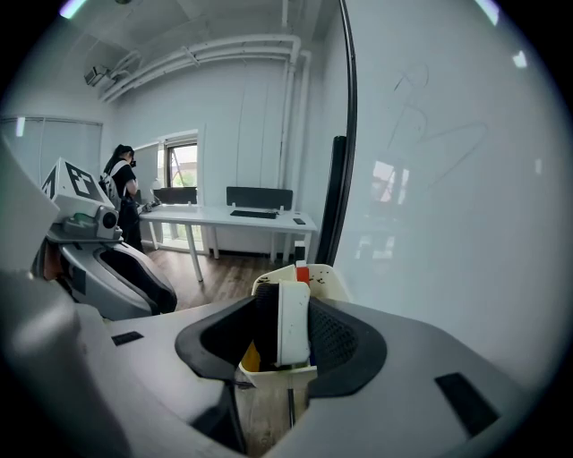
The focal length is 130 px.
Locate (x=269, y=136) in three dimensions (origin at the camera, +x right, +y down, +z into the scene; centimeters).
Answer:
(-17.9, -114.6, 143.6)

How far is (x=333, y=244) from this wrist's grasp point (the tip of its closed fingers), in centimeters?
9.9

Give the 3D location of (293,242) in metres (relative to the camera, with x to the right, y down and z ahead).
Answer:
(0.118, 0.171, 1.874)

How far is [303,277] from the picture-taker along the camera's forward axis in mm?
137

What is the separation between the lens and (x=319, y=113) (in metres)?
1.326

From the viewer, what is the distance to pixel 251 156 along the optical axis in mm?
1514

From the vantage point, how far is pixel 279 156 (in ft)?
4.996

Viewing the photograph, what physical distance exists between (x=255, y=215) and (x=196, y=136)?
1.460 m

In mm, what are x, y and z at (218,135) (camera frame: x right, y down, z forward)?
(-833, -1209, 1400)

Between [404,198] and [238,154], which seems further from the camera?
[238,154]

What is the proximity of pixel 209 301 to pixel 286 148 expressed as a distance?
6.259 feet

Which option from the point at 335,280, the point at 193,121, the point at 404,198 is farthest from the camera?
the point at 193,121

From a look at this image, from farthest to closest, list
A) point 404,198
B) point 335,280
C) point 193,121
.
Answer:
1. point 193,121
2. point 335,280
3. point 404,198

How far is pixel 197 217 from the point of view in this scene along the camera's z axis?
3.814 feet

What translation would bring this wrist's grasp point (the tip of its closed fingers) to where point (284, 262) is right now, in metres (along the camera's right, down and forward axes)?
(0.000, 0.411, 1.822)

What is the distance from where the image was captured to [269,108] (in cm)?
130.9

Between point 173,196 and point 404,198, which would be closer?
point 404,198

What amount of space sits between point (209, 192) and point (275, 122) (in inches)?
48.35

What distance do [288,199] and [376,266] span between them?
5.146 feet

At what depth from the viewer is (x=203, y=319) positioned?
5.6cm

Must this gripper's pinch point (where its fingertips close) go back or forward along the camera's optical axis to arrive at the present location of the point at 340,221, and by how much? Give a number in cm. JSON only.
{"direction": "forward", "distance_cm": 4.8}

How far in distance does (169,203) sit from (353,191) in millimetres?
2259

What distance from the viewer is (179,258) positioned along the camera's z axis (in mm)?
1699

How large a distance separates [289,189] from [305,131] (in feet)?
2.447

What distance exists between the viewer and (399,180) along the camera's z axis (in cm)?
6.8

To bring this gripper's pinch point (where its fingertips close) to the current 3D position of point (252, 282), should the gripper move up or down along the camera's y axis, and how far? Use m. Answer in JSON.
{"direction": "down", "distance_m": 0.556}

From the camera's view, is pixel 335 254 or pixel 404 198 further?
pixel 335 254
